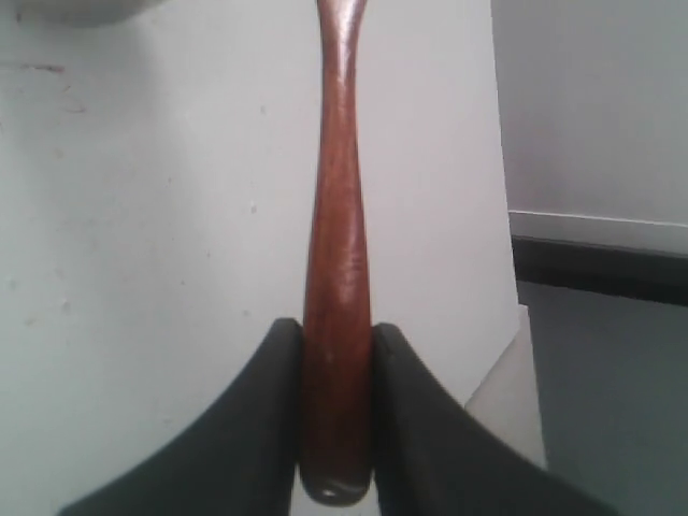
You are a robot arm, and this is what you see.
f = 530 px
- Tell me the distance between the handle at pixel (335,247) and the surface at (592,28). Use cm. Answer in JSON.
- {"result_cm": 88.3}
- I'm wondering how far the surface at (20,328) is from the surface at (258,17). Use cm. Answer in JSON.
- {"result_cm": 22.1}
- The surface at (296,119) vs the handle at pixel (335,247): is the first one nearer the camera? Answer in JSON.
- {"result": false}
- Calculate the distance from the surface at (296,119) to the surface at (359,359). Use cm. Answer in JSON.
- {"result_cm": 27.9}
- Which is the far one, the surface at (144,204) or the surface at (592,28)? Answer in JSON.
- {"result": "surface at (592,28)"}
- Say the depth of the surface at (258,17). Use cm. Answer in JSON.
- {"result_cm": 33.4}
- Is the distance from the camera to the surface at (359,359) greater than the distance to the surface at (20,328)? Answer in JSON.
- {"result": false}
- What's the depth of the surface at (601,231) in this frame? Use cm. Answer in JSON.
- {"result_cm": 103.0}
